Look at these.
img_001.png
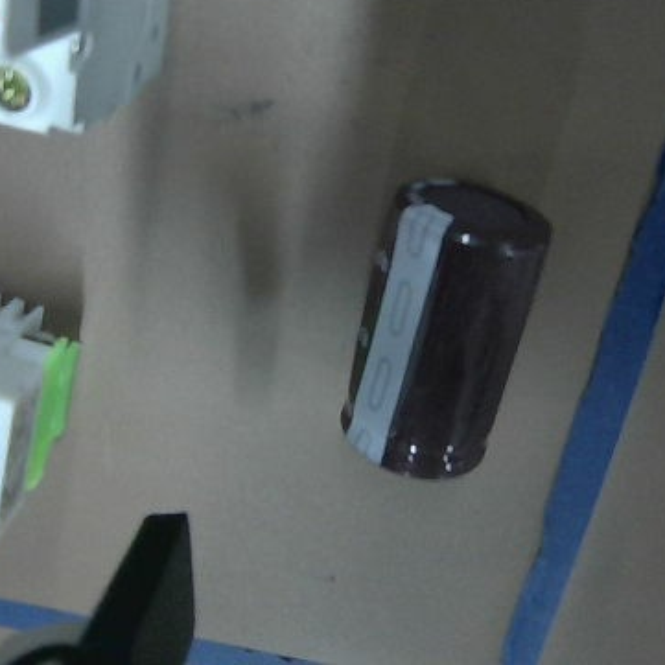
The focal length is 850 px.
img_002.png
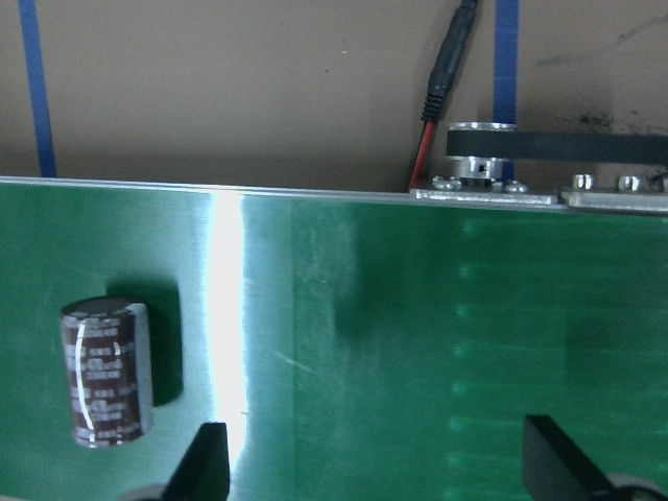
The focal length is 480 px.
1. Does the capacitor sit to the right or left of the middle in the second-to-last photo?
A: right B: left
A
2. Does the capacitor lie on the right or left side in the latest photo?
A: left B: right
A
